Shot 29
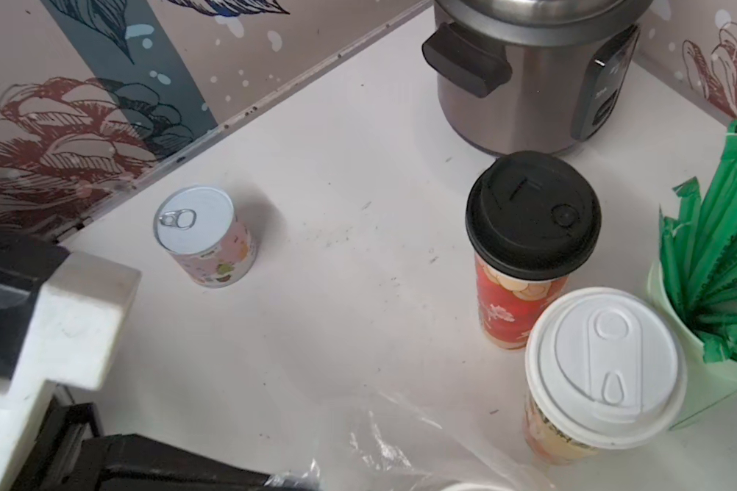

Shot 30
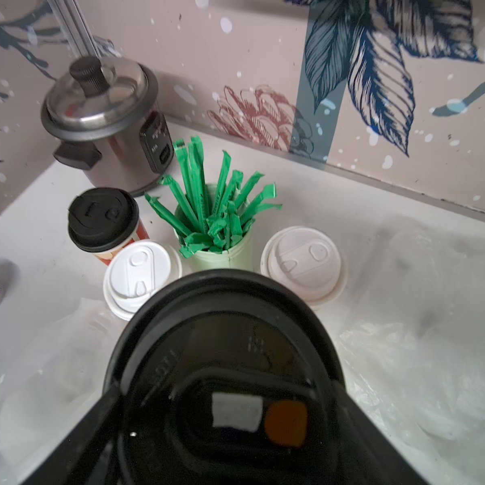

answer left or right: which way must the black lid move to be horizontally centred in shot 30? right
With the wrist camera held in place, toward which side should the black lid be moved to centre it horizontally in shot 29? left
